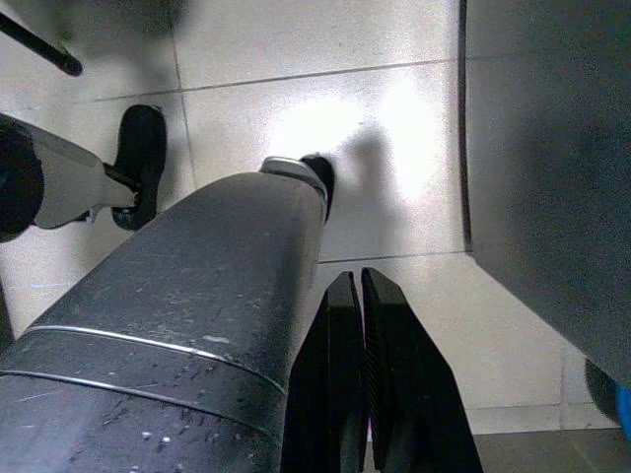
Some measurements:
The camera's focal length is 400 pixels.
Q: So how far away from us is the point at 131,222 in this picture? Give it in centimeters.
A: 60.0 centimeters
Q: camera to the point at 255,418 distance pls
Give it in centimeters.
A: 8.5 centimeters
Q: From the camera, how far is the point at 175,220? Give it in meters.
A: 0.140 meters
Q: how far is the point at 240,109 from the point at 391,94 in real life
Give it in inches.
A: 8.9 inches
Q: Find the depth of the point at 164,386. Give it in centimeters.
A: 8.2 centimeters
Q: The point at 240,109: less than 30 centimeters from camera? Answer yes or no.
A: No
